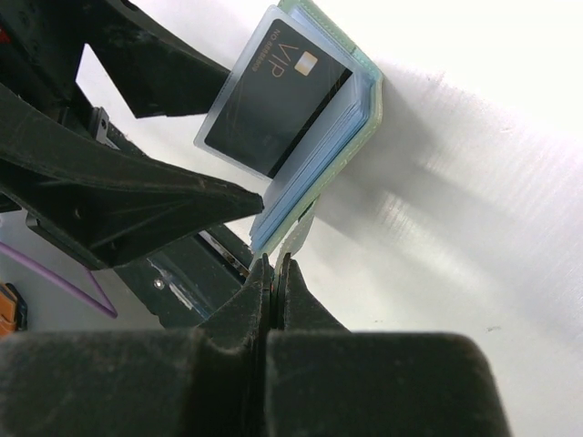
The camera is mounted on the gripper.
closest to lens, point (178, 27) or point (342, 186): Point (342, 186).
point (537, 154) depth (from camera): 0.16 m.
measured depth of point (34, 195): 0.12 m.
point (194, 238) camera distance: 0.33 m.
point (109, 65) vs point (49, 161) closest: Point (49, 161).
